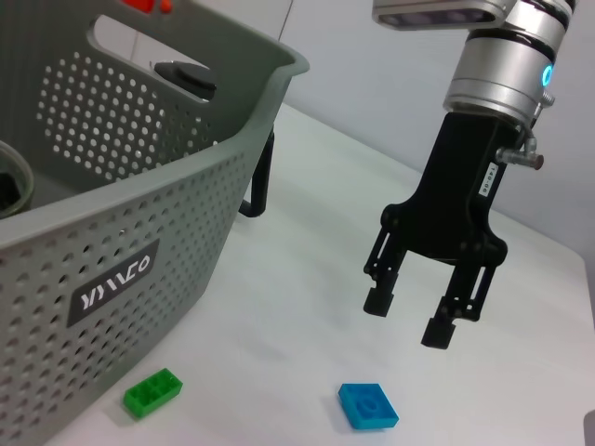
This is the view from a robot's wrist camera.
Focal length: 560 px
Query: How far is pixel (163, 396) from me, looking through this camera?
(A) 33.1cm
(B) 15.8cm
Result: A
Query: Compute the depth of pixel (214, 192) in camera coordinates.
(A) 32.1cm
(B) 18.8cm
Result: A
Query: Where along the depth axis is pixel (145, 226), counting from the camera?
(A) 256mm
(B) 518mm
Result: A
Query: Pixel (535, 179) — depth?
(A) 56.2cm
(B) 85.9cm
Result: B
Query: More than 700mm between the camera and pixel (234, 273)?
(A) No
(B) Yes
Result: A
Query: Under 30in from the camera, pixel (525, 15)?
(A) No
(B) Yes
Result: B
